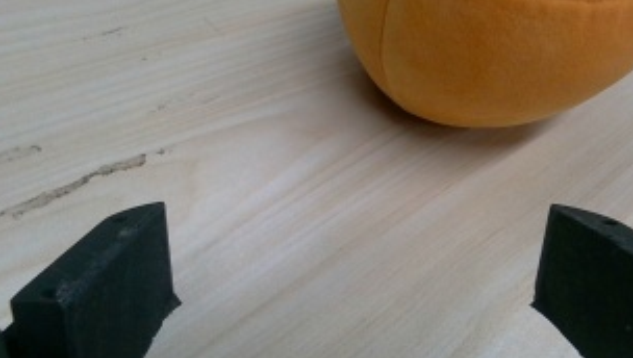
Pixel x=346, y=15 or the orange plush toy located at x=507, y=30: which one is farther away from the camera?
pixel x=346, y=15
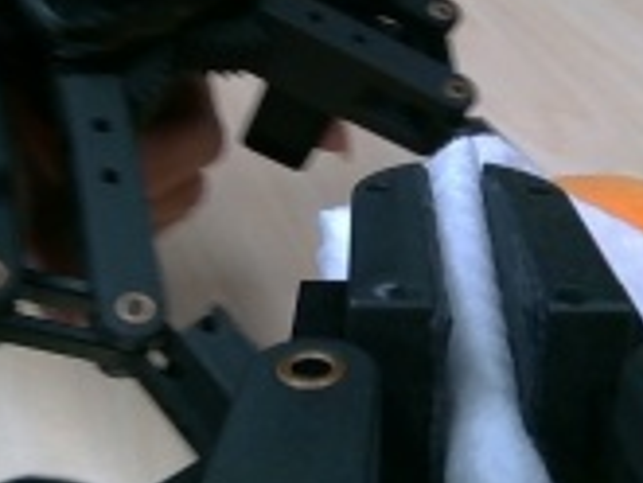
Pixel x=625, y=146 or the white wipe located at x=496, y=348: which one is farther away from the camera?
pixel x=625, y=146
